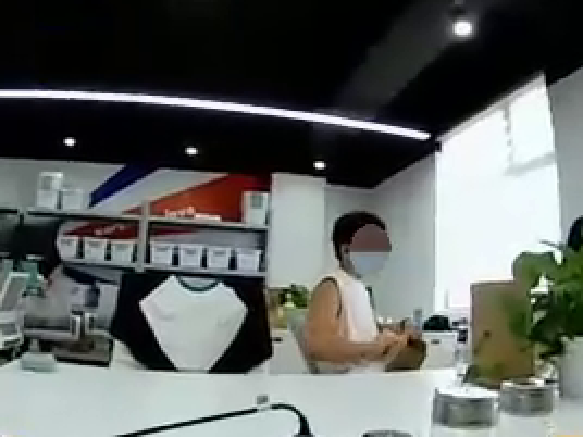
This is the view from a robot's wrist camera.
Q: How far is the point at 481,133 from me, looking through this camera?
A. 8.102 m
B. 37.982 m
C. 3.742 m
D. 17.543 m
A: C
Q: Am I right that the point at 560,355 is closer to the camera than the point at 240,425, or not?
A. Yes
B. No
A: B
Q: distance from camera to the point at 7,220?
A. 3.233 m
B. 1.829 m
C. 1.035 m
D. 0.586 m
A: A
Q: Give me the depth of the point at 194,370.
A. 1.943 m
B. 0.451 m
C. 1.194 m
D. 0.734 m
A: C
Q: I'm trying to tell which is farther from the camera, the point at 425,5 or the point at 501,364.
A. the point at 501,364
B. the point at 425,5
A: B
Q: Judging from the image, how far is the point at 425,5 from the point at 194,370?
A. 2.540 m
B. 1.461 m
C. 4.416 m
A: A
Q: Kindly provide the distance between the point at 481,133 and the point at 7,220.
A. 2.792 m
B. 4.094 m
A: B
